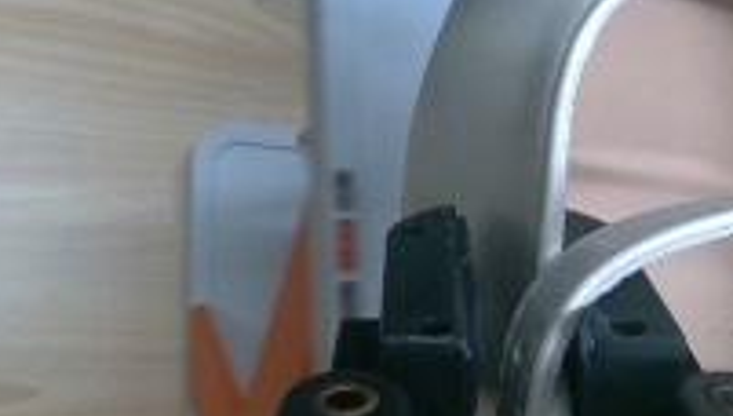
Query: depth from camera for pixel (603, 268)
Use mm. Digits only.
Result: 86
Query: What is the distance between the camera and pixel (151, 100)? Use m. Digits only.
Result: 0.359
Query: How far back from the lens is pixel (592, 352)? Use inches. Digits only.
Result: 3.1
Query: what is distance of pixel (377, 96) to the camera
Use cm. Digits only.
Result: 19.7
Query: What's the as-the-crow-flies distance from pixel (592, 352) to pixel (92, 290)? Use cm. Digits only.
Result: 27.9
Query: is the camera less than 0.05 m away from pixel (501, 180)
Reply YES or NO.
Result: NO
